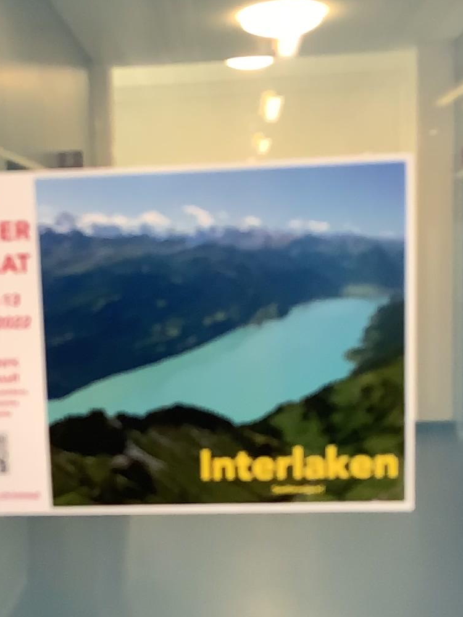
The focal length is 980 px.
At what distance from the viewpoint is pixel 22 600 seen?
4.37 m

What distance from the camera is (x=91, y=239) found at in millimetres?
821

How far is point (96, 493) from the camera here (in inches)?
32.8

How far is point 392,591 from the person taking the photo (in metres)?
4.48

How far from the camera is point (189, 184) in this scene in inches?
32.4

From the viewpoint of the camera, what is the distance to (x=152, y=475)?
831 millimetres

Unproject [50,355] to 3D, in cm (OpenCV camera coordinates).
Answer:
(-15, 4, 83)

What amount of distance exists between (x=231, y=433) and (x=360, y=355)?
13 centimetres

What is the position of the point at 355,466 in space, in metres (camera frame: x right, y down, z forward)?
(0.10, 0.13, 0.82)

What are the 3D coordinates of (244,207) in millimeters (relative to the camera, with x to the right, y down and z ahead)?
(11, -84, 824)

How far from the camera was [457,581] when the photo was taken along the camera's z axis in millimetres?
4544

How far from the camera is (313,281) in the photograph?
82 centimetres

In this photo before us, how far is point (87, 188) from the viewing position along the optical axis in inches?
32.1
